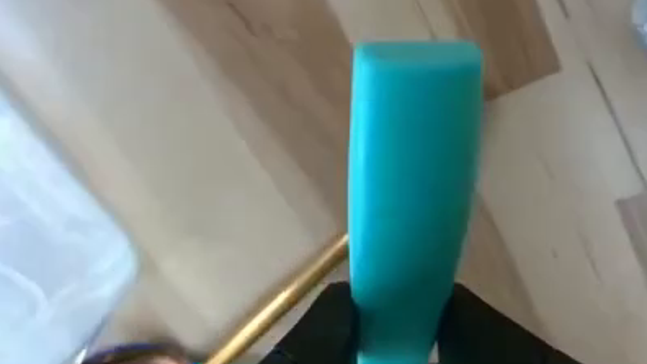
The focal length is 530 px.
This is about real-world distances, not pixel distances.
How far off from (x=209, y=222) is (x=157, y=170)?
0.081 feet

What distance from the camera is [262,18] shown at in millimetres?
146

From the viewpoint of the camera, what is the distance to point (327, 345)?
0.245 feet

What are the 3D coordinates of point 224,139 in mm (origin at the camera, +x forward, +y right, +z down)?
(169, -31, -13)

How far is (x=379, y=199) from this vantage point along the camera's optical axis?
7.9 centimetres

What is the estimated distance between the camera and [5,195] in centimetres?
20.8

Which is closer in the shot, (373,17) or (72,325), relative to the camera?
(373,17)

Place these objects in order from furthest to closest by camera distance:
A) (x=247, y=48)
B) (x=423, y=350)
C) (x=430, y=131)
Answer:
(x=247, y=48)
(x=423, y=350)
(x=430, y=131)

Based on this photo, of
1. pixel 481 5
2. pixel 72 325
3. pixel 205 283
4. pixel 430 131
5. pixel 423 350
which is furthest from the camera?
pixel 72 325

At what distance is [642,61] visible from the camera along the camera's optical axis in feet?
0.41

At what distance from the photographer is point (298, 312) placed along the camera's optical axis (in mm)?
196

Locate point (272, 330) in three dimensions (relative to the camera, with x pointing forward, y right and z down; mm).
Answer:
(204, -20, 58)

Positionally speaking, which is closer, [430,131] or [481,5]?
[430,131]

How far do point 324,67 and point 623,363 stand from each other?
0.14m

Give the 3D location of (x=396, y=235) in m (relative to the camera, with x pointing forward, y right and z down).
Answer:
(0.082, 0.011, 0.008)

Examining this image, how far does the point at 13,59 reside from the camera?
6.94 inches

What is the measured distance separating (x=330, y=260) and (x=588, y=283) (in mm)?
83

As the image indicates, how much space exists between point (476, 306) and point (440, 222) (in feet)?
0.07

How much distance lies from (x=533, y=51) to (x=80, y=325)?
8.49 inches

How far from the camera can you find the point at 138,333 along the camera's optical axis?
22.9cm

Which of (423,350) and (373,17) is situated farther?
(373,17)

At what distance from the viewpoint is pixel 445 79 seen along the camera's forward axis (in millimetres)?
70
